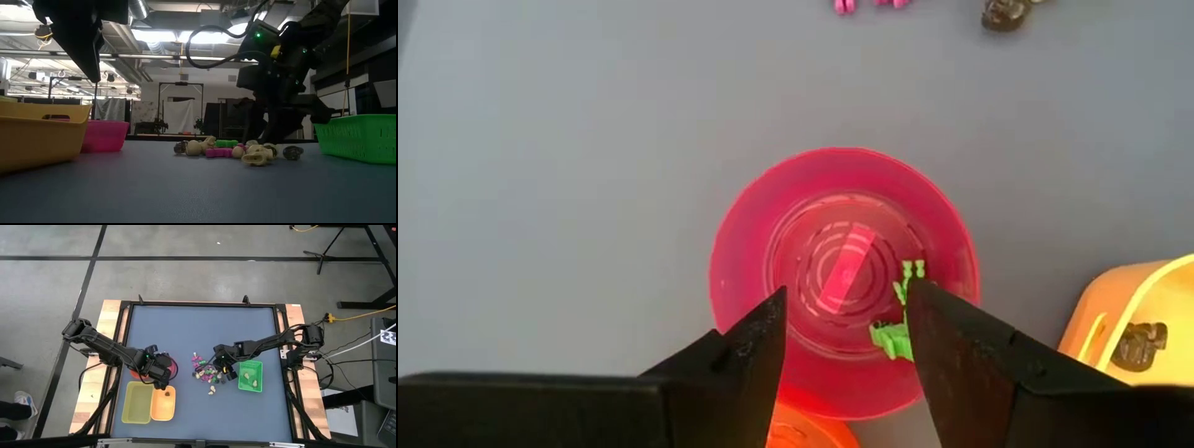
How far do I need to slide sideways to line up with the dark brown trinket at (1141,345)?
right by 140 mm

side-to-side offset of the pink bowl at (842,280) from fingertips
right by 12 mm

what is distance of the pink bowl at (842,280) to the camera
216 mm

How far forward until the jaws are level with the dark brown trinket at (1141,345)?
51 mm

